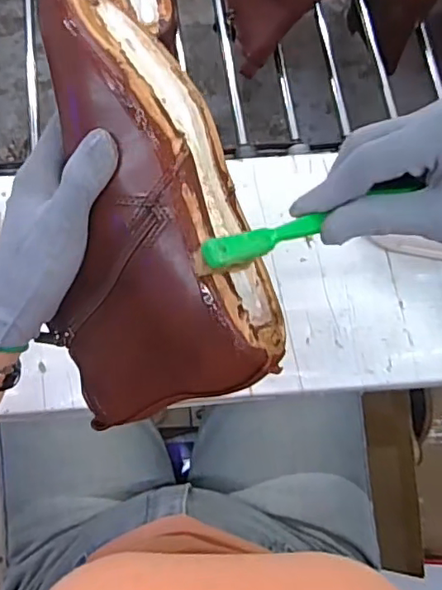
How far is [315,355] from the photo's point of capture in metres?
0.551

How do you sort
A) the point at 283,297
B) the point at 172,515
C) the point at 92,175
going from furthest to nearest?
the point at 283,297
the point at 172,515
the point at 92,175

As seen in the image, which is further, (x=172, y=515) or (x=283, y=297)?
(x=283, y=297)

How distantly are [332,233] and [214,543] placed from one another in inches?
10.82

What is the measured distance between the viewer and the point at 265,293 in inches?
12.50

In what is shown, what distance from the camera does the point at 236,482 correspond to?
2.050 feet

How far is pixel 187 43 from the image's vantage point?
80.9 cm

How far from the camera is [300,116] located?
2.723 ft

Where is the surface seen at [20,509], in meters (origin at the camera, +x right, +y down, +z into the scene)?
(-0.208, 0.215, 0.588)

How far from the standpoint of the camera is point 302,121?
83.1 cm

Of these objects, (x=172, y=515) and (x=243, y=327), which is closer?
(x=243, y=327)

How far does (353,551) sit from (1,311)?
1.492 ft

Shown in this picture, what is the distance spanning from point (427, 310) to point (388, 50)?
32.9cm

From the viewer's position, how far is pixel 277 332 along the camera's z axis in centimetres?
30.6

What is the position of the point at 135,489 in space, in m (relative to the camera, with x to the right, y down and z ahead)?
(-0.092, 0.197, 0.611)

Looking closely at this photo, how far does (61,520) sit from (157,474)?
0.369 feet

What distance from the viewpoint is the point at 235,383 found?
0.302 m

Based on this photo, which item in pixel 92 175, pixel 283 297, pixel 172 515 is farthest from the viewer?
pixel 283 297

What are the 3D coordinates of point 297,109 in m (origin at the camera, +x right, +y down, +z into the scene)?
(0.113, -0.283, 0.832)

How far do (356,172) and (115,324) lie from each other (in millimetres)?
155

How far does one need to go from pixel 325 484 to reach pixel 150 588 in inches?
14.03

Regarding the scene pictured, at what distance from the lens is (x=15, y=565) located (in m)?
0.568
